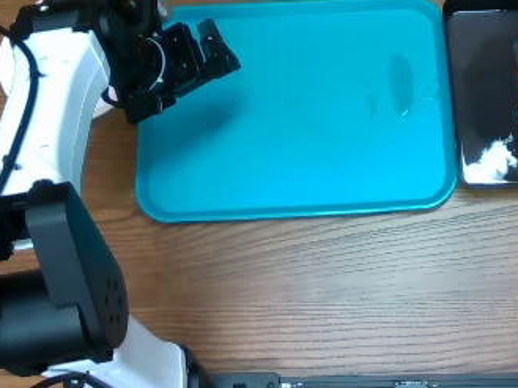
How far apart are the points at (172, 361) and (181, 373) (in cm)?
2.1
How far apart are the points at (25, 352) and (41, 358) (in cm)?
1.2
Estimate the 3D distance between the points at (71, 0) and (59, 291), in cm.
26.8
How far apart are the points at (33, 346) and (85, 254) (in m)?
0.070
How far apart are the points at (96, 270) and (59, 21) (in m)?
0.228
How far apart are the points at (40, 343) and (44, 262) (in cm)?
5.8
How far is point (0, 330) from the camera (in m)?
0.458
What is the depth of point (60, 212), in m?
0.438
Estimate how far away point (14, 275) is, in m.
0.484
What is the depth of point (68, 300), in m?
0.453
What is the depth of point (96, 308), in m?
0.459
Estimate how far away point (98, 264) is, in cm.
47.5
